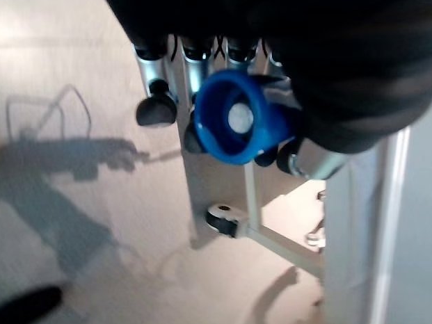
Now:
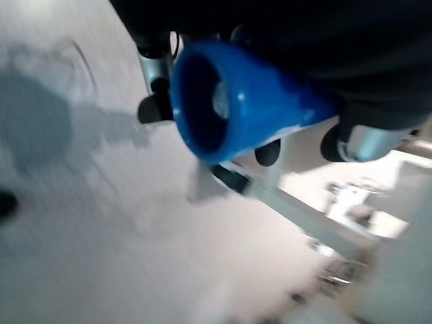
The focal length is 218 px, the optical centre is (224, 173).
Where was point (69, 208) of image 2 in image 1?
[98, 285]
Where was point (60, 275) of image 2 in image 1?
out of view
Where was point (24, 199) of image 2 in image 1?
[66, 287]
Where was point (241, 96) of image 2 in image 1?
moved
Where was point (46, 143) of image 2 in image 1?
[77, 244]
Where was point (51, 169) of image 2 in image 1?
[82, 261]
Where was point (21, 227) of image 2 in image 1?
[66, 308]
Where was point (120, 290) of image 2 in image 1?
out of view
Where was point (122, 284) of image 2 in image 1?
out of view
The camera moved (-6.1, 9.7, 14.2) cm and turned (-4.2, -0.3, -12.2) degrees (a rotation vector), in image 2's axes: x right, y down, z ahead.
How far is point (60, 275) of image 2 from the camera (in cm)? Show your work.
Match in image 1: out of view, so can't triangulate
Depth ≈ 46.1 cm
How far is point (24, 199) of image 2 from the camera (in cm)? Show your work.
Match in image 1: (66, 287)
Lens distortion: small
Without the rotation = (66, 287) rotated by (4.2, 0.3, 12.2) degrees = (54, 233)
Shift in y = 233 - 199 = 34 px
Pixels from centre = 233 - 173 = 60 px
Depth = (focal length * move down - pixels from centre * move ahead) / shift = (218 * 9.7 - 60 * 14.2) / 34 = (2114.6 - 852) / 34 = 1262.6 / 34 = 37.1 cm
